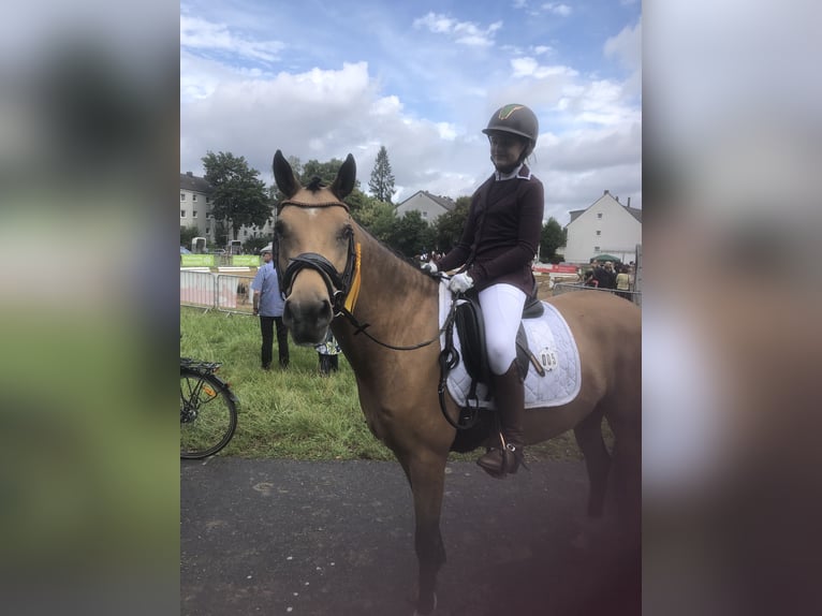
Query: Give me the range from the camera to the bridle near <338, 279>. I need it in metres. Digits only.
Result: 1.75
